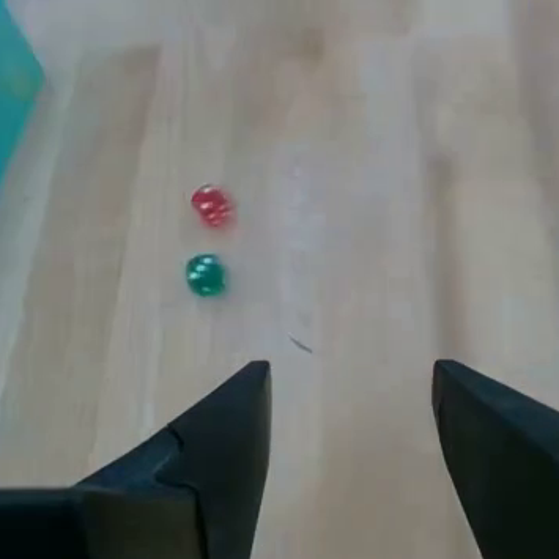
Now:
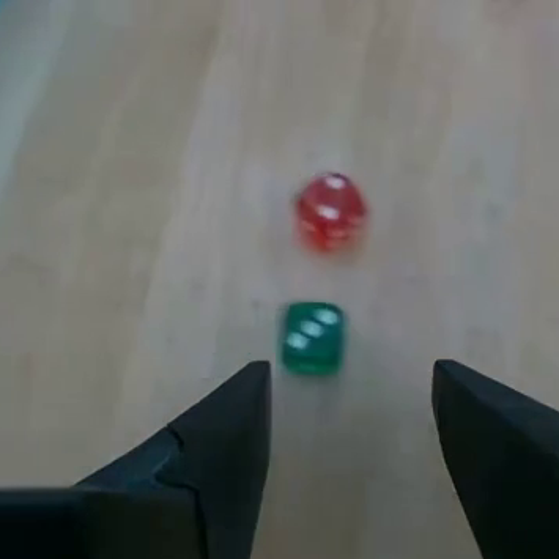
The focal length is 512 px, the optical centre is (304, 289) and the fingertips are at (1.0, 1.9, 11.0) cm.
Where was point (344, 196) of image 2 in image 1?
[212, 196]
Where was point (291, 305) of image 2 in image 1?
[192, 260]
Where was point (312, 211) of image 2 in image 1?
[198, 206]
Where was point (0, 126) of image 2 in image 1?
[35, 195]
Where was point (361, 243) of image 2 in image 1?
[231, 222]
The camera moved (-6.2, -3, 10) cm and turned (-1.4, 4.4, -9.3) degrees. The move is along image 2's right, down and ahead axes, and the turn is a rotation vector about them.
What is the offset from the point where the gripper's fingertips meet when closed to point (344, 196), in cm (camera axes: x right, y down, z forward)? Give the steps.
Match in image 1: (212, 196)
Lens distortion: small
Corrected for the turn = (212, 196) rotated by (1.4, -4.4, 9.3) degrees = (188, 164)
Disparity in x = 188 - 344 = -156 px
Pixels from centre = 188 - 304 = -116 px
Depth = (focal length * move right - pixels from centre * move ahead) / disparity = (512 * (-6.2) - (-116) * 10) / (-156) = (-3174.4 - (-1160)) / (-156) = -2014.4 / (-156) = 12.9 cm
Right of the camera = (x - centre x) * depth / focal length = (344 - 304) * 12.9 / 512 = 1.0 cm
Down from the camera = (y - centre y) * depth / focal length = (196 - 289) * 12.9 / 512 = -2.3 cm
Offset = (right, down, depth) - fingertips = (1.0, -2.3, 12.9) - (1.0, 1.9, 11.0) = (0.0, -4.2, 1.9) cm
Between the fingers? no
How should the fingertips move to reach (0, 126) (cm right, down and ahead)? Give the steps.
Match in image 1: (35, 195)
Lens distortion: small
Corrected for the turn = (35, 195) rotated by (1.4, -4.4, 9.3) degrees = (2, 130)
Disparity in y = 130 - 126 = 4 px, too small to triangulate
Estimated depth ≈ 13.5 cm
Right of the camera = (x - centre x) * depth / focal length = (0 - 304) * 13.5 / 512 = -8.0 cm
Down from the camera = (y - centre y) * depth / focal length = (126 - 289) * 13.5 / 512 = -4.3 cm
Offset = (right, down, depth) - fingertips = (-8.0, -4.3, 13.5) - (1.0, 1.9, 11.0) = (-9.0, -6.2, 2.5) cm
Between the fingers? no
